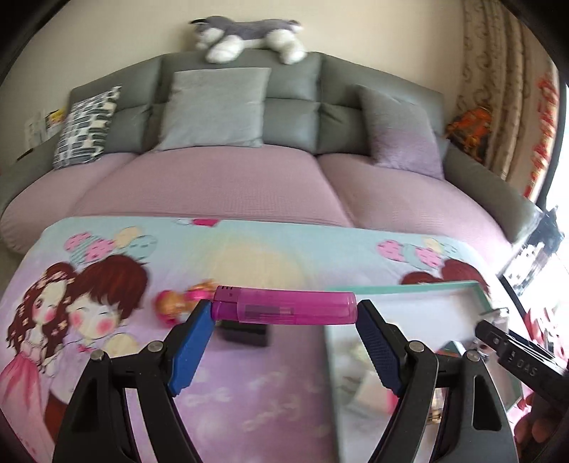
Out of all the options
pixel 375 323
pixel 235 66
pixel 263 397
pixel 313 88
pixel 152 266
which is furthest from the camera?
pixel 313 88

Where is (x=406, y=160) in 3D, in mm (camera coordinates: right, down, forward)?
(490, -338, 722)

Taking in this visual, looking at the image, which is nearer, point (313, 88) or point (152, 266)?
point (152, 266)

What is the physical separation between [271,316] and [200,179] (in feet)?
1.57

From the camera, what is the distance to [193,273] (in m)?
0.27

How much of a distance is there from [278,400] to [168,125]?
0.85 m

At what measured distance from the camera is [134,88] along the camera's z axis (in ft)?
2.18

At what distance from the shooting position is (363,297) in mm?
253

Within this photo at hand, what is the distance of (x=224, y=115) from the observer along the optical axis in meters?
0.66

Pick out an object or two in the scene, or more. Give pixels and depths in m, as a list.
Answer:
- cartoon-print purple cloth [249,410]: 0.162 m
- translucent magenta plastic lighter [285,308]: 0.107 m

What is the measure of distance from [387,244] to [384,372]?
0.34 meters

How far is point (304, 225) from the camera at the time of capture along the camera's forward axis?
38.9 centimetres

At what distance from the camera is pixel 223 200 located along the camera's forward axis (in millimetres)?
435

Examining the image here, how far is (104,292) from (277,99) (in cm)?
91.3

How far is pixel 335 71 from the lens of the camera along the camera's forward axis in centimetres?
75.9

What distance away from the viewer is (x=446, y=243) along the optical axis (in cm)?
39.7

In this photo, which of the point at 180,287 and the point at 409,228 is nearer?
the point at 180,287

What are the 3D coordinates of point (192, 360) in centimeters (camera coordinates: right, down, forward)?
(-3.7, 4.7, 7.4)
